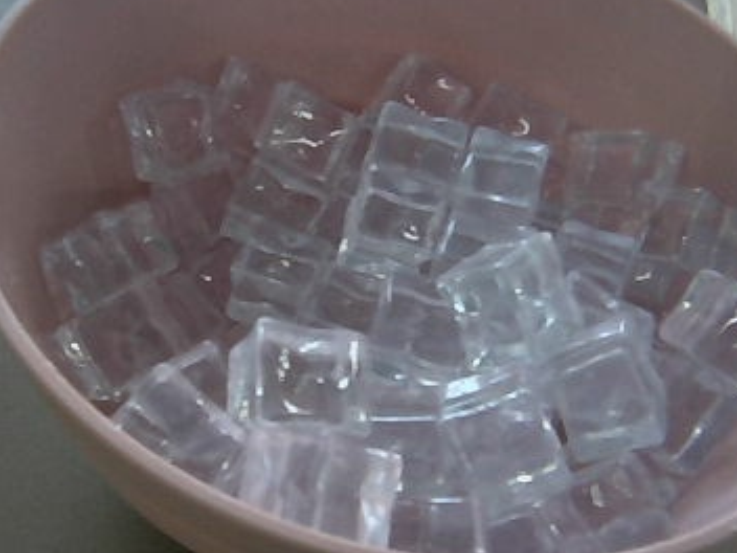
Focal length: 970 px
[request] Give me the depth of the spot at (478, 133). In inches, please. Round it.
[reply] Approximately 11 in.
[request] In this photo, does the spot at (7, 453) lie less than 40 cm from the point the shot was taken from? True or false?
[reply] True
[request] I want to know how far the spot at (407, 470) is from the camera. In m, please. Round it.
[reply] Its depth is about 0.20 m.
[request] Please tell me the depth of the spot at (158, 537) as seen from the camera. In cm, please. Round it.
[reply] About 24 cm from the camera.
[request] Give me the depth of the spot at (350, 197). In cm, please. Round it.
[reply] Maybe 27 cm.
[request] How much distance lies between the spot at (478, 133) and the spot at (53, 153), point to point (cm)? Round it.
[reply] It's about 12 cm.
